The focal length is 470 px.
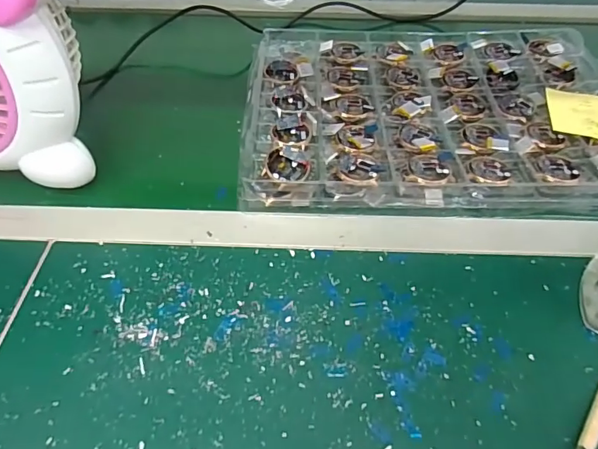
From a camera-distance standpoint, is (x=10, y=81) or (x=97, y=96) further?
(x=97, y=96)

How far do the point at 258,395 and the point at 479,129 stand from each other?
36.0cm

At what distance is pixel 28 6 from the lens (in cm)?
34.3

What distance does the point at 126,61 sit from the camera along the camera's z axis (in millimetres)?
619

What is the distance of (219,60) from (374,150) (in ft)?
0.979

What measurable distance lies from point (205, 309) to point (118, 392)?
8.3 centimetres

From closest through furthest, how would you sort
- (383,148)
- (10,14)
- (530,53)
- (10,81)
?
(10,14), (10,81), (383,148), (530,53)

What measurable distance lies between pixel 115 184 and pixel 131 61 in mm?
169

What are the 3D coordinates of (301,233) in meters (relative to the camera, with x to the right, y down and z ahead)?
(0.003, 0.006, 0.439)

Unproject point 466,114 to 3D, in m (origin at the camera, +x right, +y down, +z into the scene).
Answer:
(0.198, -0.131, 0.532)

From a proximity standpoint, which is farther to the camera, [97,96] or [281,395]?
[97,96]

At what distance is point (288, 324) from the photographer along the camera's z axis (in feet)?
1.271

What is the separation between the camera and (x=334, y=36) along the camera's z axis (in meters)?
0.608

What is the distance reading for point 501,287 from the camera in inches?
15.91

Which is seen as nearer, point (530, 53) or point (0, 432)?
point (0, 432)

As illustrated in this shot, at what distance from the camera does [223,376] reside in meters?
0.365

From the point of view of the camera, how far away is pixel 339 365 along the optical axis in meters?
0.368

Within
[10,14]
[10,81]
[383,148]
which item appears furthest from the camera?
[383,148]

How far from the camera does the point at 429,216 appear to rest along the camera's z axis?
1.416 ft

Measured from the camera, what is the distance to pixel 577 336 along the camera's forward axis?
37.7cm

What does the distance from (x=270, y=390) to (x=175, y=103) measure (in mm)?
438

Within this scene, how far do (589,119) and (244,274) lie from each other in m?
0.404

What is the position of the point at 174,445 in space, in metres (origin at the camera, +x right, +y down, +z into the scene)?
(-0.084, 0.146, 0.339)
